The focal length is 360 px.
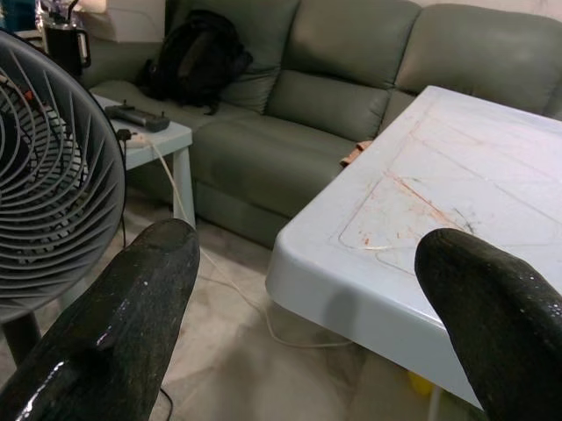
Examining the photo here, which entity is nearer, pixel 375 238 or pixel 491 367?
pixel 491 367

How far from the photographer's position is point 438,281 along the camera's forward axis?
91 mm

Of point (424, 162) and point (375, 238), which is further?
point (424, 162)

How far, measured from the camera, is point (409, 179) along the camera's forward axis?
34.3 centimetres

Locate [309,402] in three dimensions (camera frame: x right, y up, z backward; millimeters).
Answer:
(67, -466, -843)

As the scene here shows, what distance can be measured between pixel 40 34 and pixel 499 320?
131.0cm

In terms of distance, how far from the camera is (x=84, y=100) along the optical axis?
1.016 feet

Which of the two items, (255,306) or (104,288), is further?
(255,306)

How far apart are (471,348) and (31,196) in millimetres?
362

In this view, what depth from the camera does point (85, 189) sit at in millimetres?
340

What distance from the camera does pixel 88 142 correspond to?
327mm

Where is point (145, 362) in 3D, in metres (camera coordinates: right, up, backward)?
(-0.027, -0.030, -0.068)

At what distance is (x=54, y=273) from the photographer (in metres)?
0.34

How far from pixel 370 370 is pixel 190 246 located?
98.5 centimetres

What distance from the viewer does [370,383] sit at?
2.977 ft

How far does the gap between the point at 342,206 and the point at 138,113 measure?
90.0cm

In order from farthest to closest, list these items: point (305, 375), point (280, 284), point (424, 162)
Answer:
1. point (305, 375)
2. point (424, 162)
3. point (280, 284)

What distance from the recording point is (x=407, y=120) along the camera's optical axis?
540 mm

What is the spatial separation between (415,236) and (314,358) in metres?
0.80

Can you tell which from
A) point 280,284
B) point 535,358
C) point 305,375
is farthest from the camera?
point 305,375

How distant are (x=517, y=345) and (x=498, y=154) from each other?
486 mm

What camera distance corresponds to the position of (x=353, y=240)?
23.8 centimetres

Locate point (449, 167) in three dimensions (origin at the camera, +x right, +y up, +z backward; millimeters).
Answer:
(186, 46, -389)
